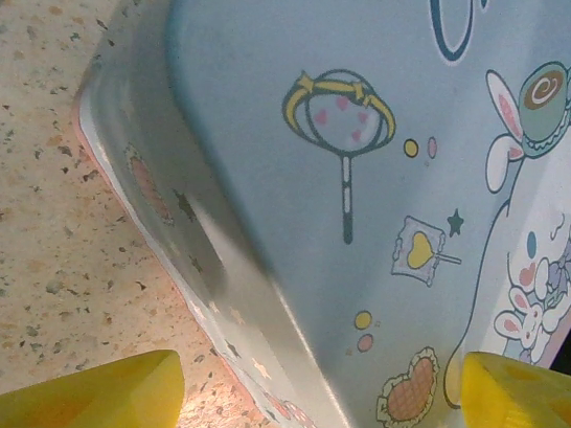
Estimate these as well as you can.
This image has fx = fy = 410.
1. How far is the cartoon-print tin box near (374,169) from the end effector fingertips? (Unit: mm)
51 millimetres
